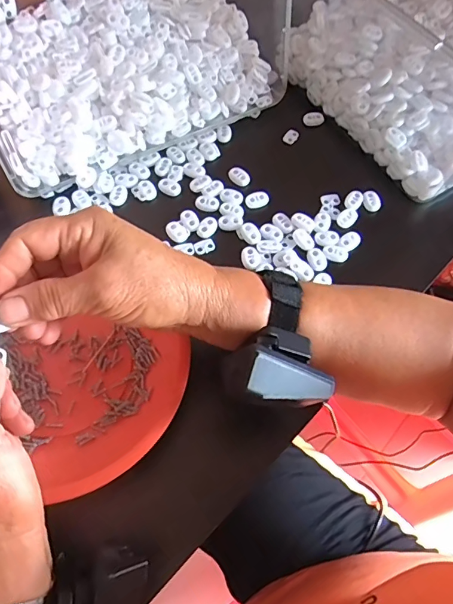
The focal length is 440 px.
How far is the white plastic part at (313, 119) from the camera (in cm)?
48.1
